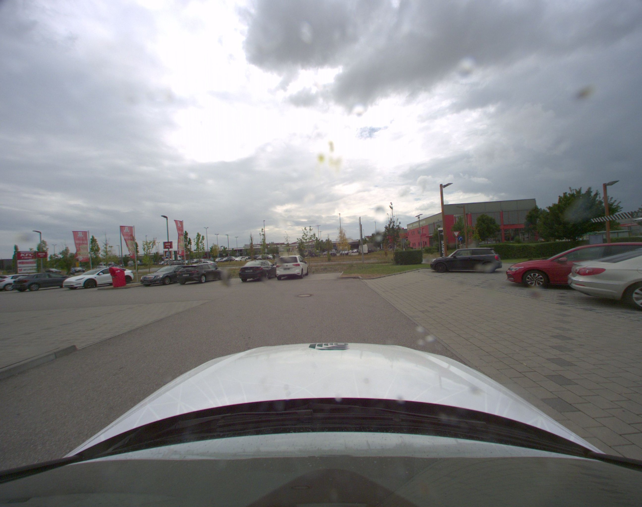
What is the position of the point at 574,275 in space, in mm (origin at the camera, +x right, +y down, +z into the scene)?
(6294, 579, 6066)

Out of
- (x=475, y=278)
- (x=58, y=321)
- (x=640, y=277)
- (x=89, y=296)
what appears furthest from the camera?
(x=89, y=296)

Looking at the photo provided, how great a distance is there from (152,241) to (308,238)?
18.6 metres

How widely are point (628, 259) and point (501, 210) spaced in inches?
2671

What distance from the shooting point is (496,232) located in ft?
169

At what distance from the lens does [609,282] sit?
5411mm

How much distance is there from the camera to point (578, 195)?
77.9 ft

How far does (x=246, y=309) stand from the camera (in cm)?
697

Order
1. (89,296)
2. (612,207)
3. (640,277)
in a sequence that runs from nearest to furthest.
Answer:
(640,277), (89,296), (612,207)

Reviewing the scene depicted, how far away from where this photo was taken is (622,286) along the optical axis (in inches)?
214

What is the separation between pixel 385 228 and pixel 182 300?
64.1 feet

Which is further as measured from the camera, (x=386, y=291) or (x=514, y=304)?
(x=386, y=291)

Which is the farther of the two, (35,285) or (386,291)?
(35,285)

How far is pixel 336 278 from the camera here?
14.9 metres

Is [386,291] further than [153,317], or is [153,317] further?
[386,291]

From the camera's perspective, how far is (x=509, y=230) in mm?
64361

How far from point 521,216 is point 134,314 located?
254ft

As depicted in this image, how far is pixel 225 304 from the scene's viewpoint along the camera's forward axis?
783cm

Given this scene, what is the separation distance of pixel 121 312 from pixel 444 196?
18.9 m

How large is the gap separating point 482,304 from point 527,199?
73.4m

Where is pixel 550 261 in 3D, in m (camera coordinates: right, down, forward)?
(7.49, 0.32, 7.98)

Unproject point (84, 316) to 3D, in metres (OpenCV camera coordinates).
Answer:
(-7.28, 1.92, 7.24)

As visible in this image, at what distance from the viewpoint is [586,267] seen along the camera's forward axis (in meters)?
5.77
